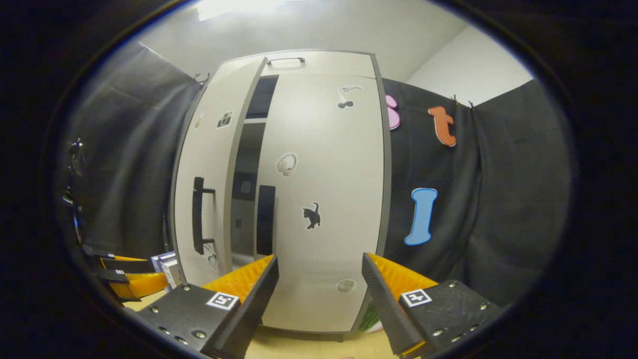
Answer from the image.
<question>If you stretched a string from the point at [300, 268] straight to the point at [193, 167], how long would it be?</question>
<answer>~32.8 cm</answer>
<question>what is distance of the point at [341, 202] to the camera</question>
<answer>~32.1 cm</answer>
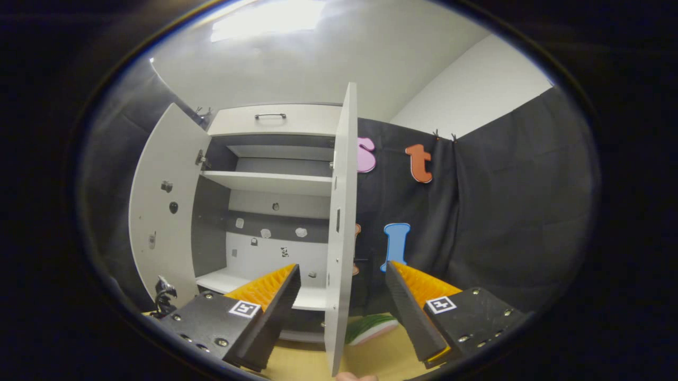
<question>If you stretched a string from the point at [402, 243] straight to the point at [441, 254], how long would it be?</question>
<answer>~28.7 cm</answer>
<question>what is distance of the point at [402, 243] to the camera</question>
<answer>~81.7 cm</answer>
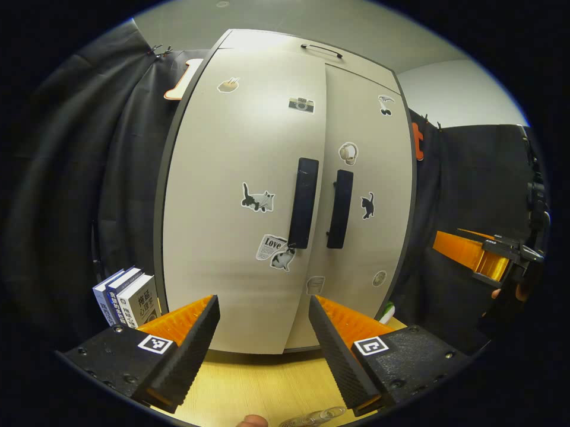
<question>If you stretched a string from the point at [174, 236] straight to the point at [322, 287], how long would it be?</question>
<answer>~27.3 cm</answer>
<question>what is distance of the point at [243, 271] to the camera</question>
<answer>~27.6 cm</answer>
